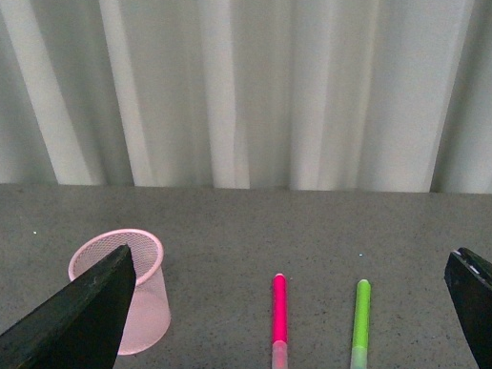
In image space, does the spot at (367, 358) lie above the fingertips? no
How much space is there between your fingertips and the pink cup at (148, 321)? about 0.320 m
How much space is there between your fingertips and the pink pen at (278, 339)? about 0.328 m
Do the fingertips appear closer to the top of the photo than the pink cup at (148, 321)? yes
